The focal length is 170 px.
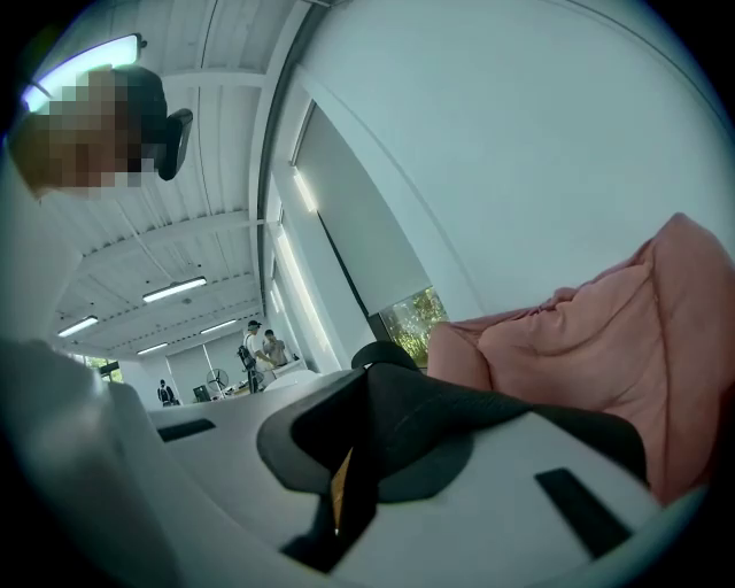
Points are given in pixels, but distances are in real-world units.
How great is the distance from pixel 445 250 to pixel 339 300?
0.905m

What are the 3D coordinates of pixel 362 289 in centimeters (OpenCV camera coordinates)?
(-4.7, 1.7, 122.4)

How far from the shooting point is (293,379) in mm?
2021

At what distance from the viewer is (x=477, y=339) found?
382mm

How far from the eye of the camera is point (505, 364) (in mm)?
291

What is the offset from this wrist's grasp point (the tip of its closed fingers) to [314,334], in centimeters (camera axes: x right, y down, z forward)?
(-65.2, 51.6, 188.5)

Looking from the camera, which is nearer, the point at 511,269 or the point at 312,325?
the point at 511,269

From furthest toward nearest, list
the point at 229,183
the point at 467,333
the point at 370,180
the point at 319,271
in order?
the point at 229,183, the point at 319,271, the point at 370,180, the point at 467,333

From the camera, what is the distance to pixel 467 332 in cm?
41.5

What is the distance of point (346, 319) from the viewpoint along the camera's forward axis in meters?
1.187

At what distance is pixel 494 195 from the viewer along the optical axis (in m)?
0.306

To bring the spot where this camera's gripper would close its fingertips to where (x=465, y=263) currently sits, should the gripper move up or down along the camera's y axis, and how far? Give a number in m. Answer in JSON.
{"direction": "up", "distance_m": 0.114}

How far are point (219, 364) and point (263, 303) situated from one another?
8.351ft

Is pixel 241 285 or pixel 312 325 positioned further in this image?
pixel 241 285

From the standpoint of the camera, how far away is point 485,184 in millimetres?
313

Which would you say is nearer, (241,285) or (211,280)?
(211,280)

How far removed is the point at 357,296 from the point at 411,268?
59.1 cm

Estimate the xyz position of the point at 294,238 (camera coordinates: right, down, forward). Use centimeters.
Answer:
(-58.9, -39.1, 128.5)

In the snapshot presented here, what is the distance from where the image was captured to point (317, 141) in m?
1.084

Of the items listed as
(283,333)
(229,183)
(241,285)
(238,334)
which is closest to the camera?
(229,183)

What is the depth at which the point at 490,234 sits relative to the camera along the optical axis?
1.112 feet

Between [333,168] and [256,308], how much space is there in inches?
194.49

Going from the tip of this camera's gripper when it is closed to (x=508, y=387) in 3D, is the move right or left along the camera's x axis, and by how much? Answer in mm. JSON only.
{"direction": "right", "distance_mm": 298}

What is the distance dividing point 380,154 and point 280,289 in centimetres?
359.1

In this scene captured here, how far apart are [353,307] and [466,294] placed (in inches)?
36.48

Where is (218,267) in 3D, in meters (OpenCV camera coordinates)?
(-3.087, -0.422, 2.893)

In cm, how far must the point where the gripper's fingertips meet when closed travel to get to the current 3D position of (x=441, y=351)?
38.8
